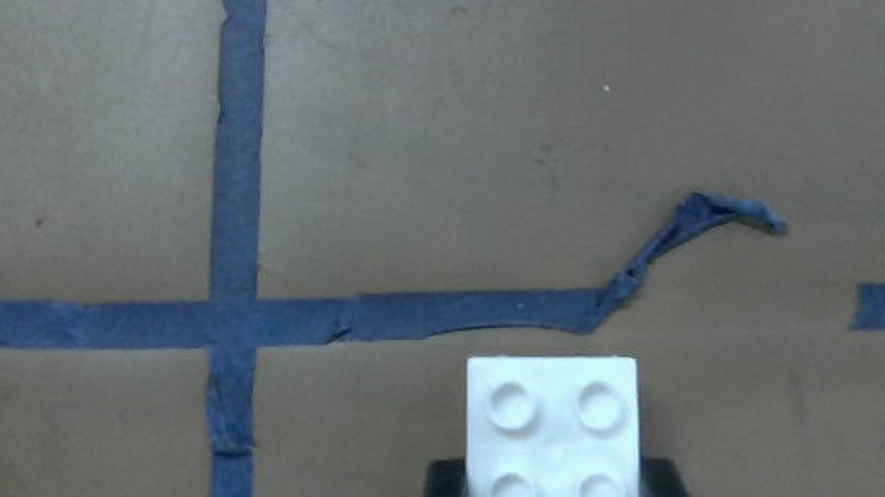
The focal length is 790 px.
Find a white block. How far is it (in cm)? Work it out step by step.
Position in the image: (550, 420)
Opposite edges: (467, 446), (638, 446)
Size in the image = 638 − 467 = 171 px
True size ≈ 3.1 cm
Distance = focal length × true size ÷ size in the image = 790 × 3.1 ÷ 171 = 14.3 cm
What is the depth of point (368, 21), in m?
0.182
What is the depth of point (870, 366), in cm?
17.2
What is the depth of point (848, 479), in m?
0.168
